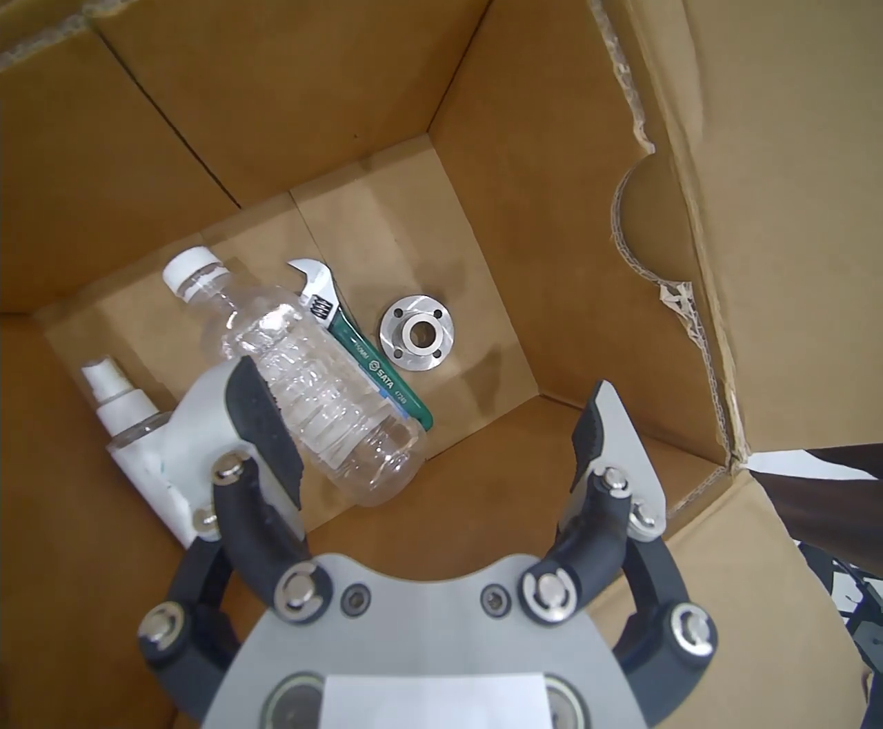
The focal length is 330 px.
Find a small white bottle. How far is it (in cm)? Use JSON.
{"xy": [133, 421], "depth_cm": 18.3}
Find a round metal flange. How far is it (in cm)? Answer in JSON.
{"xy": [418, 325], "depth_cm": 25.2}
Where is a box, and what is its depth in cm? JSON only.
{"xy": [626, 193], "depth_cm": 13.4}
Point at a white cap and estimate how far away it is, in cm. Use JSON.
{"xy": [188, 261], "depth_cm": 17.8}
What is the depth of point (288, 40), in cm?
10.8
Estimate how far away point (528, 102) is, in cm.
14.9
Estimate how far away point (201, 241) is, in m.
0.210
